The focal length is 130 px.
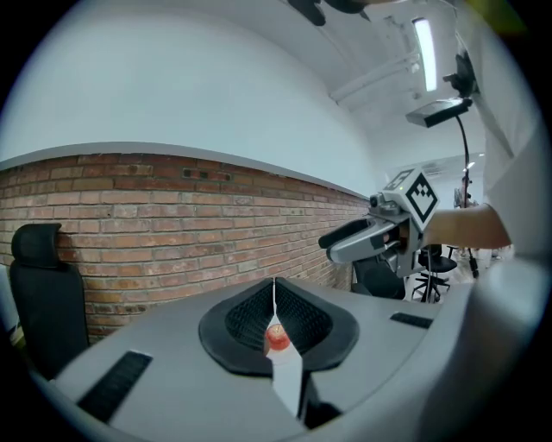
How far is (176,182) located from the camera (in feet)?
1.607

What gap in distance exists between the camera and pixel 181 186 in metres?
0.504

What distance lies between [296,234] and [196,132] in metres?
0.815

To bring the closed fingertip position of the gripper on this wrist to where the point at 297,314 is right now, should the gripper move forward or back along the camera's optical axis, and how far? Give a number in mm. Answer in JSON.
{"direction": "back", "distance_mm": 32}

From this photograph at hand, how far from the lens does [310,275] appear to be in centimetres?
99.0

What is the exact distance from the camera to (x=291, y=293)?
0.085m

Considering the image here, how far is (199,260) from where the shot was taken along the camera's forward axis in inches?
21.06

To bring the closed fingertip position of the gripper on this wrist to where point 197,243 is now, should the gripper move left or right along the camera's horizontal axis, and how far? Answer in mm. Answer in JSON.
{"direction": "left", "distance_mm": 357}

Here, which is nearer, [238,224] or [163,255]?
[163,255]

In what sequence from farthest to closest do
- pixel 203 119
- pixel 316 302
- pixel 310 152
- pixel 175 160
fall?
1. pixel 310 152
2. pixel 175 160
3. pixel 203 119
4. pixel 316 302

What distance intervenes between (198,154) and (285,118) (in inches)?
23.56

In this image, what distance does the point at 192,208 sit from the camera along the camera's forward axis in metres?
0.532

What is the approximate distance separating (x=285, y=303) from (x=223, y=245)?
584mm

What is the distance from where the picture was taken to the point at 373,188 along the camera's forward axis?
2.115 m

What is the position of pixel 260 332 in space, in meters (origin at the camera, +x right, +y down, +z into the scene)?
(-0.011, 0.091, 0.084)

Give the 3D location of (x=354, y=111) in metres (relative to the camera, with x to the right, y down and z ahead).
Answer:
(1.544, -2.080, 1.868)

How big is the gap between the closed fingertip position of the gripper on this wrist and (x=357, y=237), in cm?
10.4

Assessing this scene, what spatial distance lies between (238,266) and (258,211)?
1.054 ft

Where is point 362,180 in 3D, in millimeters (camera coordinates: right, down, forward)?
(1278, -552, 1641)

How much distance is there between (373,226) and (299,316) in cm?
14.9

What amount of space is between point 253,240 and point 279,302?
0.626m

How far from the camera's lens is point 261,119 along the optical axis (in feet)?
2.000

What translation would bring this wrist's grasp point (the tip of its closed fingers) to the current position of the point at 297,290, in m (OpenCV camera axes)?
(0.008, -0.003, -0.026)

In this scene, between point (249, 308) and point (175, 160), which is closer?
point (249, 308)

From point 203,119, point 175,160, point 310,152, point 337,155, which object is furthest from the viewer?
point 337,155

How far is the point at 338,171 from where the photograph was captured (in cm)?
112.6

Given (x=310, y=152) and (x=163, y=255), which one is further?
(x=310, y=152)
